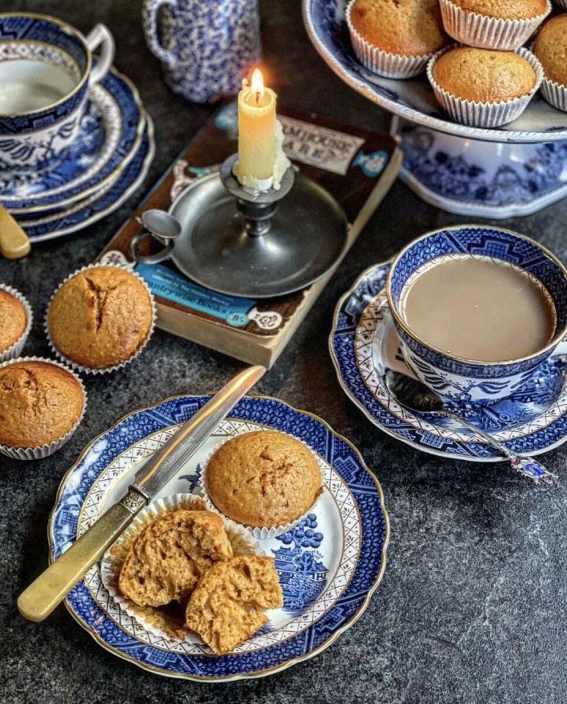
Planning a pinch grasp on the hardback book: how wide is it, in millimeters? Tell me briefly. 136 mm
Planning a pinch grasp on the blue willow plate near x=299, y=553: how wide is it, in millimeters? Tell me briefly. 188 mm
Guess how far the butter knife near x=131, y=501 is from the lens. (in millimeters) Answer in a sentence. It's 672 mm away.
How much distance lies between the teaspoon near x=435, y=404 and the butter knife near x=131, y=501, point to point, in millimeters? Tell me briefly. 192 mm
